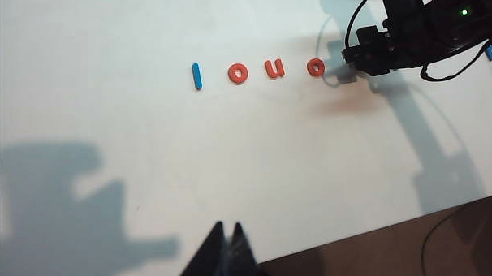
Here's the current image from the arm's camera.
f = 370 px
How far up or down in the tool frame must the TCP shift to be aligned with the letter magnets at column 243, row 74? down: 5.0 inches
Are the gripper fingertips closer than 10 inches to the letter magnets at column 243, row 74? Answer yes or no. no
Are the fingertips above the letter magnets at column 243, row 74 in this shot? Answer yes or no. no
